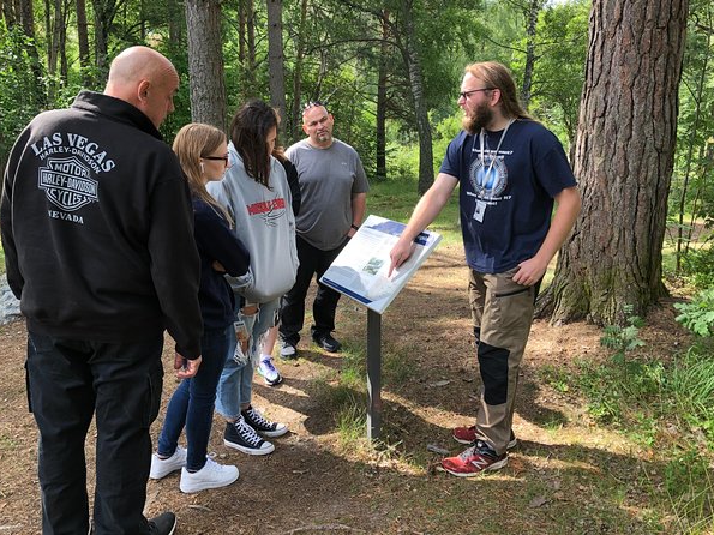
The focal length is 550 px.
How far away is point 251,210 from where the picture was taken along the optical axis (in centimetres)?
295

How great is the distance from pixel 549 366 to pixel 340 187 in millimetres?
2022

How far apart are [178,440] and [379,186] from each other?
1659 cm

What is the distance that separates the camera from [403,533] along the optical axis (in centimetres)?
251

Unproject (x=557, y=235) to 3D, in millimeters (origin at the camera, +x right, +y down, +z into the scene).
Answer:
(945, -150, 2620)

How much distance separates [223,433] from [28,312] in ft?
5.78

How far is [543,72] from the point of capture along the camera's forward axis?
1670 cm

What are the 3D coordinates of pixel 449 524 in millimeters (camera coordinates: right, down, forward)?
(426, 1189, 2558)

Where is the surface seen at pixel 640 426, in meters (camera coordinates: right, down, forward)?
(1.65, 0.93, 3.24)

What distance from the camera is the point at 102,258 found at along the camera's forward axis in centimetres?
182

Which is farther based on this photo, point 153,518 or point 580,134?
point 580,134

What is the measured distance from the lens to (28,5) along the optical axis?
1529cm

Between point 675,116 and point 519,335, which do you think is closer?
point 519,335

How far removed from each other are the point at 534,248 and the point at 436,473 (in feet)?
4.24

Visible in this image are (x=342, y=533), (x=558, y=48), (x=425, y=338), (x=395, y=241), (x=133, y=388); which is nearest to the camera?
(x=133, y=388)

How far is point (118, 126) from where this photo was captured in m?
1.81

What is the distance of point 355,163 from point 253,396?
6.40 ft

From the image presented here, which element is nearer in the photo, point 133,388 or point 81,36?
point 133,388

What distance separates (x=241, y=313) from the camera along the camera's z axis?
3.01m

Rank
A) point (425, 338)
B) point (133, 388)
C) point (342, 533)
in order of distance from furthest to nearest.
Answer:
point (425, 338), point (342, 533), point (133, 388)

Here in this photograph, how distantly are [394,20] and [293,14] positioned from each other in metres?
3.43

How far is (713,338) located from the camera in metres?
3.98

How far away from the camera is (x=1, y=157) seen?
35.8ft
